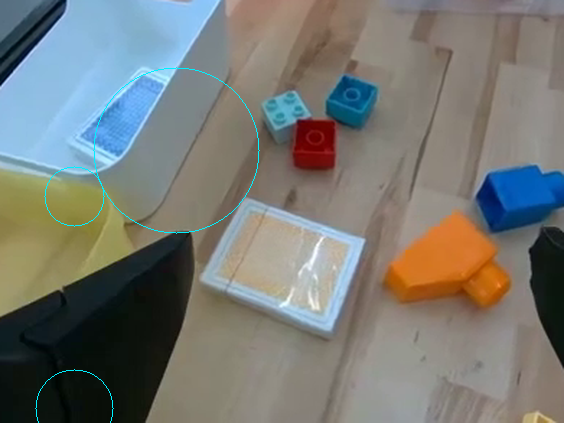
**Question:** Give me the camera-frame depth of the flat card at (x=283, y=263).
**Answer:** Around 0.304m

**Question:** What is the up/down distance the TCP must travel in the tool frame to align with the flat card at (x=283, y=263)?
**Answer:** Down: 0.107m

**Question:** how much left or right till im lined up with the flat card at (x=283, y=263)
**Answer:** Left: 0.032m

